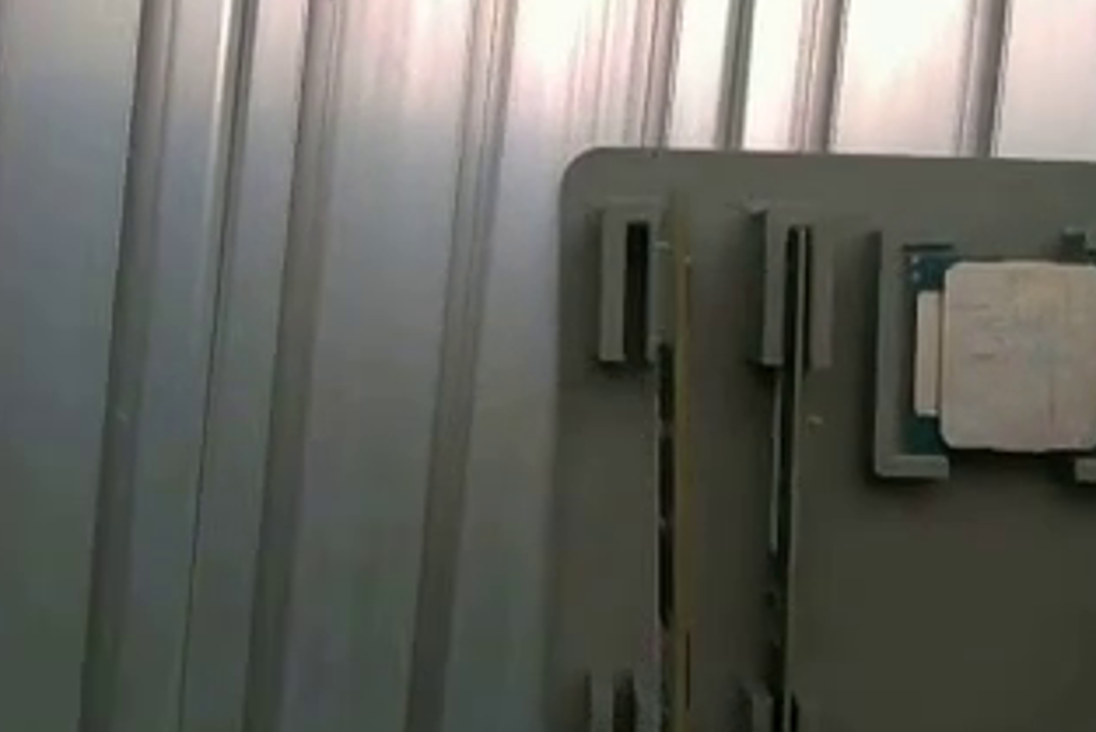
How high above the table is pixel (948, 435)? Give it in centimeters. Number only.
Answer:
2.1
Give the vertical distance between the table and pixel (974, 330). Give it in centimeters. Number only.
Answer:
2.1
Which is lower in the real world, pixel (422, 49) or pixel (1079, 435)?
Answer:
pixel (422, 49)
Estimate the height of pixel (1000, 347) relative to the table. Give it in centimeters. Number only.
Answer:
2.2
